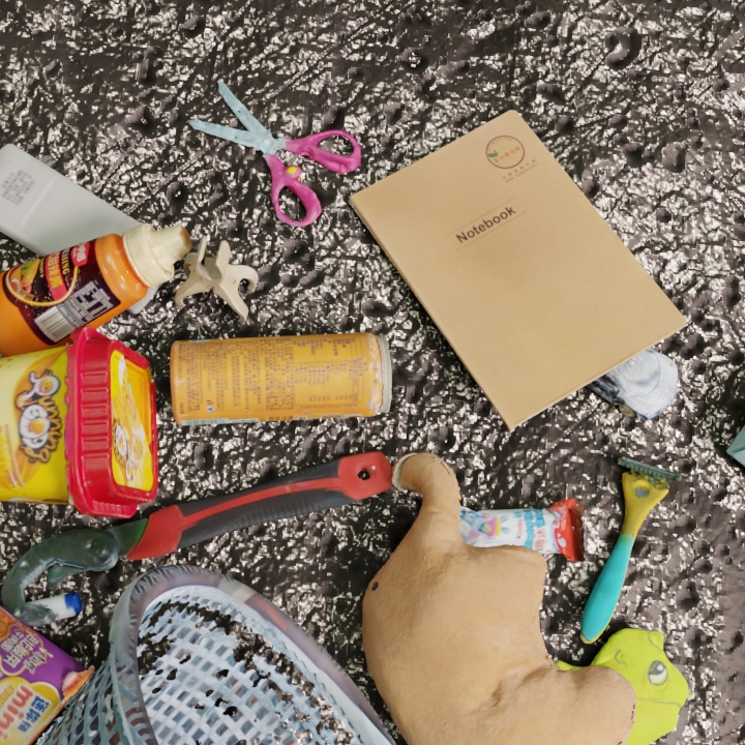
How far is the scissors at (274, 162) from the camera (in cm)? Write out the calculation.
Edges: (191, 119), (316, 219)
True size across the line of sight ≈ 11.9 cm
Size in the image = √((316 − 191)² + (219 − 119)²) = 160 px
Focal length ≈ 950 px
Distance from the camera = focal length × true size ÷ size in the image = 950 × 11.9 ÷ 160 = 70.7 cm
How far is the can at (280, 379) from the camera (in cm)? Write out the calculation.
Edges: (170, 383), (392, 374)
True size across the line of sight ≈ 15.1 cm
Size in the image = √((392 − 170)² + (383 − 374)²) = 222 px
Distance from the camera = focal length × true size ÷ size in the image = 950 × 15.1 ÷ 222 = 64.6 cm
